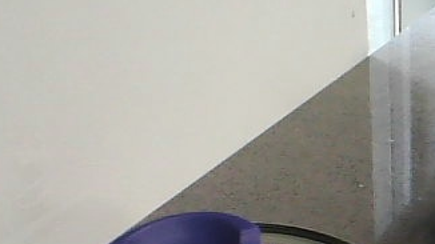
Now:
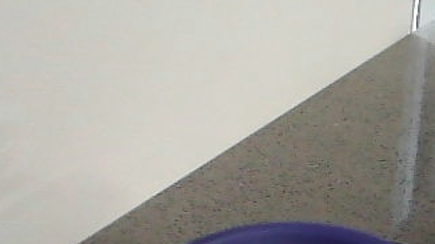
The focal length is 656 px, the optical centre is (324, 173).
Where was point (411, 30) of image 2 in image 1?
[370, 52]
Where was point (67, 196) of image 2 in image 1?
[87, 215]
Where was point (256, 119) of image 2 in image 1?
[235, 142]
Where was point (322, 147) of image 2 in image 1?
[289, 161]
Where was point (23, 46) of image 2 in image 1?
[46, 107]
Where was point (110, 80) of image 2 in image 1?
[112, 125]
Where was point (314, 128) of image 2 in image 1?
[283, 146]
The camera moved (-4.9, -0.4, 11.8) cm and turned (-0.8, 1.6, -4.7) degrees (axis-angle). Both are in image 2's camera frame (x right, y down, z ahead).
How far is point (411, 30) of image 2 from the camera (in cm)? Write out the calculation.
Match in image 1: (370, 52)
Lens distortion: small
Without the rotation = (370, 52) rotated by (0.8, -1.6, 4.7) degrees = (362, 46)
Parallax in x = 362 - 411 = -49 px
Pixels from centre = 362 - 324 = 38 px
Depth = (focal length * move right - pixels from centre * move ahead) / parallax = (656 * (-4.9) - 38 * 11.8) / (-49) = (-3214.4 - 448.4) / (-49) = -3662.8 / (-49) = 74.8 cm
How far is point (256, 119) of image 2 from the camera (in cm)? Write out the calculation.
Match in image 1: (235, 142)
Lens distortion: small
Without the rotation = (235, 142) rotated by (0.8, -1.6, 4.7) degrees = (219, 125)
Parallax in x = 219 - 256 = -37 px
Pixels from centre = 219 - 324 = -105 px
Depth = (focal length * move right - pixels from centre * move ahead) / parallax = (656 * (-4.9) - (-105) * 11.8) / (-37) = (-3214.4 - (-1239)) / (-37) = -1975.4 / (-37) = 53.4 cm
